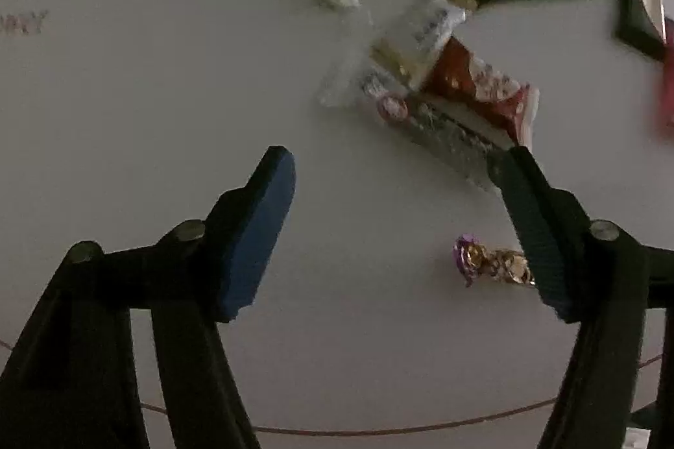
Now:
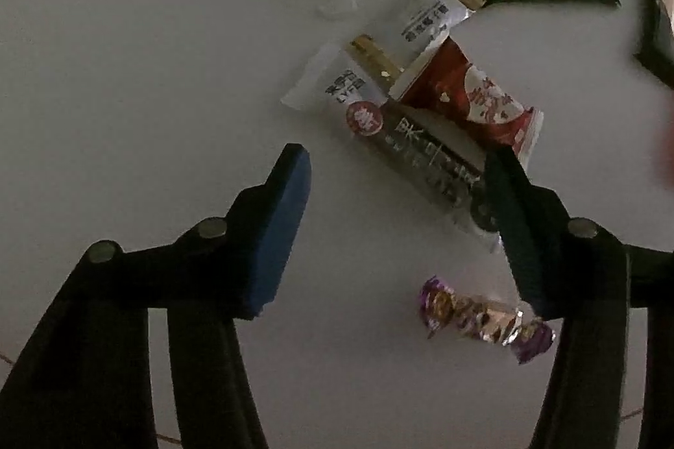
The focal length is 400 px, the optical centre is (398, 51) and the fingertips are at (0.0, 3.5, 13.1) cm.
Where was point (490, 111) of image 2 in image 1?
[493, 90]
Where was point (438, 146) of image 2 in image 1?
[454, 123]
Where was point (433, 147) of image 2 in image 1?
[450, 124]
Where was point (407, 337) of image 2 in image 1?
[448, 288]
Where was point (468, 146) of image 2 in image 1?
[479, 121]
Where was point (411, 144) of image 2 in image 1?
[432, 124]
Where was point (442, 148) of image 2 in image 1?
[458, 124]
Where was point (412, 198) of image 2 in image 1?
[438, 167]
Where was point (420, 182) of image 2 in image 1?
[443, 153]
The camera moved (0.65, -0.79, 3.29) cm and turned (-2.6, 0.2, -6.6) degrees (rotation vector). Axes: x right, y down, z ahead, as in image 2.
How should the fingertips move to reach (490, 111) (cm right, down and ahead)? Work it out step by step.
Same point in image 1: (493, 90)
Lens distortion: small
Corrected for the turn = (493, 90) rotated by (2.6, -0.2, 6.6) degrees = (487, 82)
Parallax in y = 82 − 111 = -29 px
Pixels from centre = 82 − 51 = 31 px
Depth = (focal length × move down − pixels from centre × move ahead) / parallax = (400 × (-0.79) − 31 × 3.29) / (-29) = (-316 − 101.99) / (-29) = -417.99 / (-29) = 14.4 cm
Right of the camera = (x − centre x) × depth / focal length = (490 − 398) × 14.4 / 400 = 3.3 cm
Down from the camera = (y − centre y) × depth / focal length = (111 − 51) × 14.4 / 400 = 2.2 cm
From the fingertips = (right, down, depth) − fingertips = (3.3, 2.2, 14.4) − (0.0, 3.5, 13.1) = (3.3, -1.3, 1.3) cm
If I closed now, would that point be between the fingertips? no
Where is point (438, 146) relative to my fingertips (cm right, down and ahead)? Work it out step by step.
Same point in image 1: (454, 123)
Lens distortion: small
Corrected for the turn = (454, 123) rotated by (2.6, -0.2, 6.6) degrees = (445, 110)
Parallax in y = 110 − 146 = -36 px
Pixels from centre = 110 − 51 = 59 px
Depth = (focal length × move down − pixels from centre × move ahead) / parallax = (400 × (-0.79) − 59 × 3.29) / (-36) = (-316 − 194.11) / (-36) = -510.11 / (-36) = 14.2 cm
Right of the camera = (x − centre x) × depth / focal length = (438 − 398) × 14.2 / 400 = 1.4 cm
Down from the camera = (y − centre y) × depth / focal length = (146 − 51) × 14.2 / 400 = 3.4 cm
From the fingertips = (right, down, depth) − fingertips = (1.4, 3.4, 14.2) − (0.0, 3.5, 13.1) = (1.4, -0.1, 1.1) cm
If I closed now, would that point be between the fingertips? maybe
